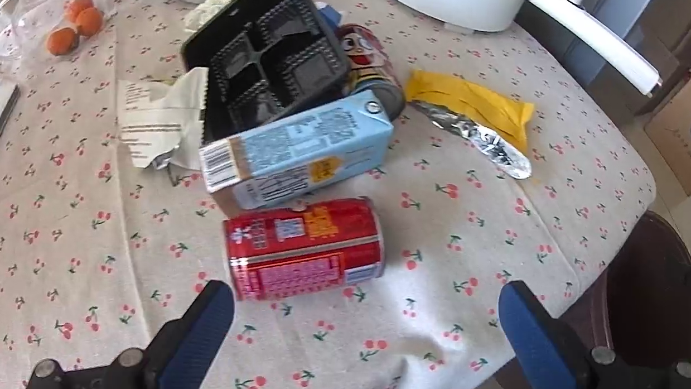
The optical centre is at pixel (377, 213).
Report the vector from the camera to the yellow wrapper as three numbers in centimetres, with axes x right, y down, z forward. [8.9, -7.1, 27.9]
